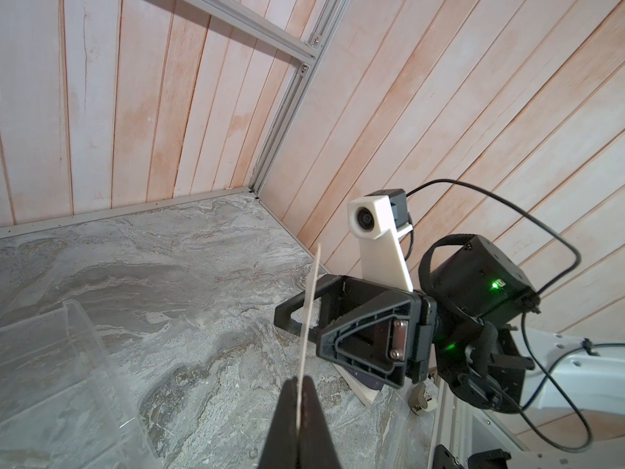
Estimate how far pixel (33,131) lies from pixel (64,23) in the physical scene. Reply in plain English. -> 14.1 cm
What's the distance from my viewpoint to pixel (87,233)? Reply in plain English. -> I'd estimate 42.6 cm.
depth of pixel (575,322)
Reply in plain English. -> Roughly 55.6 cm.
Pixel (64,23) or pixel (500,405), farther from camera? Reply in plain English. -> Looks like pixel (64,23).
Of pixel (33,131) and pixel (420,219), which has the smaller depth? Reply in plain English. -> Pixel (33,131) is the nearer one.
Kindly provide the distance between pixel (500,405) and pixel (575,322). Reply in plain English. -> Approximately 47.3 cm.
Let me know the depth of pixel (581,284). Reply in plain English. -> Somewhere near 53.8 cm.
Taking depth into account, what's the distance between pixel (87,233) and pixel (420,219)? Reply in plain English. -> Looks like 67.5 cm.
